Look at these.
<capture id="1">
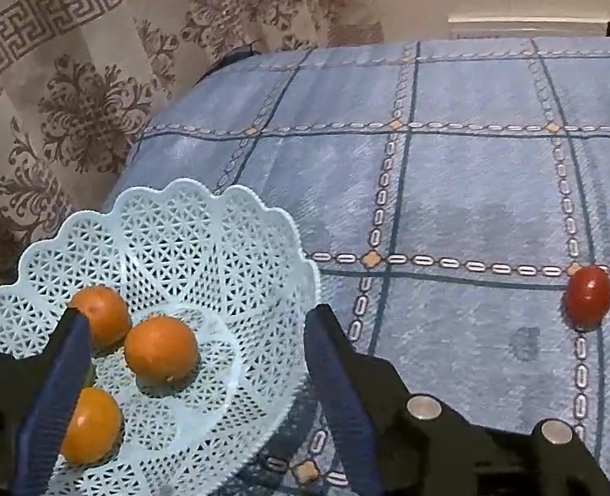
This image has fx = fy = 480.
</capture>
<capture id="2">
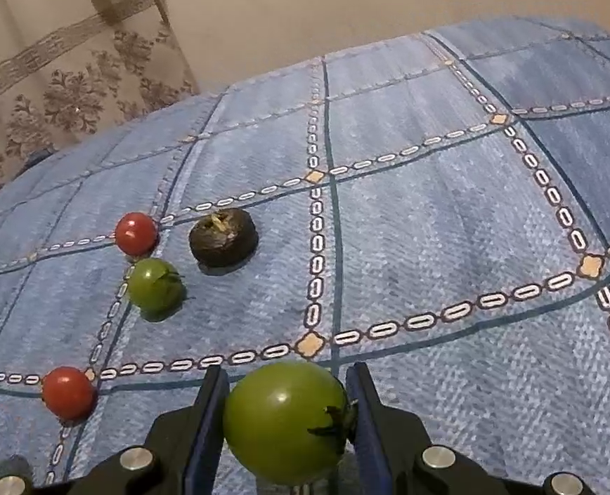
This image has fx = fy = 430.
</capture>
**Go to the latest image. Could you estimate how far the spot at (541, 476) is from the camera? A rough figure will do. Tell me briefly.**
Depth: 107 millimetres.

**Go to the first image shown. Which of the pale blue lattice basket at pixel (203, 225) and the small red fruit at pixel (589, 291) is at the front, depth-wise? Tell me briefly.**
Looks like the small red fruit.

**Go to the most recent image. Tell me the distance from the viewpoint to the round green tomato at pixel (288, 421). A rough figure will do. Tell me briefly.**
Around 96 millimetres.

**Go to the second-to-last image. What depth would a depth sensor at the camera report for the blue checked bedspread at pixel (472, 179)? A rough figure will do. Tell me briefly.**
Roughly 303 millimetres.

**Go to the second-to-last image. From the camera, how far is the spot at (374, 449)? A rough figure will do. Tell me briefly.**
About 80 millimetres.

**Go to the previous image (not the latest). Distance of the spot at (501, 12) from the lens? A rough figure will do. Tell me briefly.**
It's 920 millimetres away.

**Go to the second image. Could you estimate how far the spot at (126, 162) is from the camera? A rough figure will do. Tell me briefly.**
Somewhere near 404 millimetres.

